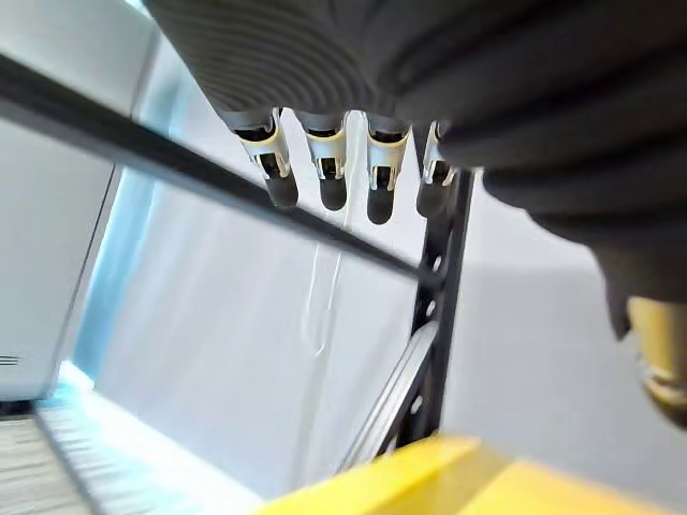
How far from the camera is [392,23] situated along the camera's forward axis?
7.0cm

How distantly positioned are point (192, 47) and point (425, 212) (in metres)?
0.133

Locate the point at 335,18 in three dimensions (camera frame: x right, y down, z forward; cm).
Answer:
(-0.3, -5.4, 7.1)

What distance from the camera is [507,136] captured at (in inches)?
2.43

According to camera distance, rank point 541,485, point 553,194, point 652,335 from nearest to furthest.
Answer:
point 553,194, point 652,335, point 541,485

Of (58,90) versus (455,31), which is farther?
(58,90)

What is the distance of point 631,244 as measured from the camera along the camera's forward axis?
69mm

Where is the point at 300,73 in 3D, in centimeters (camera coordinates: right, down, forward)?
(-1.1, -4.3, 7.1)

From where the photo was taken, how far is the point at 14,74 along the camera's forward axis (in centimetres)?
11.9

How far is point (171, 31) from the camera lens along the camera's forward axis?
0.229 ft

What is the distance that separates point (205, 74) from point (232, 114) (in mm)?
27

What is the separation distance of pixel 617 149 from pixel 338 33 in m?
0.060

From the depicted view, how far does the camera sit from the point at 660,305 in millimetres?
98

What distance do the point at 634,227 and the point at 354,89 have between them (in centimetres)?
6.8

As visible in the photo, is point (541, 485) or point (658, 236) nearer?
point (658, 236)

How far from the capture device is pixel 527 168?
6.6 cm

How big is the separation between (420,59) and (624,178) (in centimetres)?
4.6

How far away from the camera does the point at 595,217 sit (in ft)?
0.232

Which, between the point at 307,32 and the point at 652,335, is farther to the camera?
the point at 652,335

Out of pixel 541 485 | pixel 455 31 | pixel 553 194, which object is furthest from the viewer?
pixel 541 485

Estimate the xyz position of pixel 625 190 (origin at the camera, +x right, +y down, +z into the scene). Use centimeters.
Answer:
(5.1, -1.6, 6.2)

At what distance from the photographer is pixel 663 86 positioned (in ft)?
0.165
